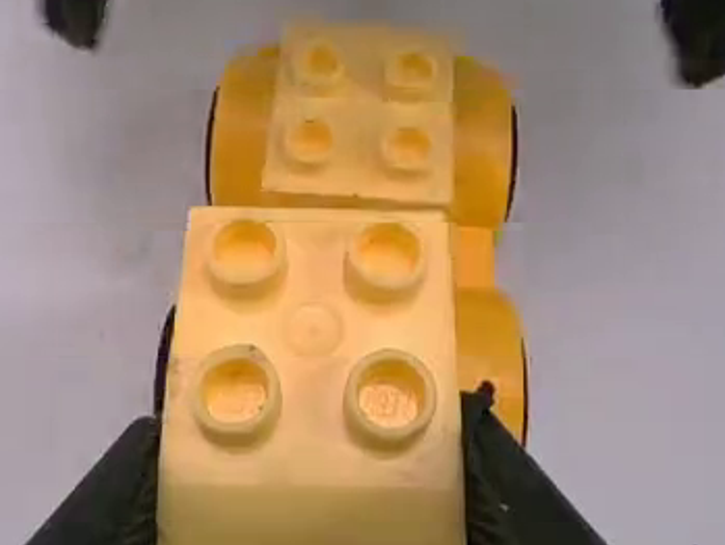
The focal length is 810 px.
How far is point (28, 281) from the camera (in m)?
0.169
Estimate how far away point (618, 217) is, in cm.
17.5
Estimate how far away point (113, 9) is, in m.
0.208
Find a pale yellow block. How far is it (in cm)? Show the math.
Position in the image: (312, 525)
Opposite edges: (166, 428), (460, 434)
Size in pixels = √((460 − 166)² + (434 − 428)²) = 294 px
Physical size ≈ 3.1 cm
Distance = focal length × physical size / size in pixels = 810 × 3.1 / 294 = 8.5 cm
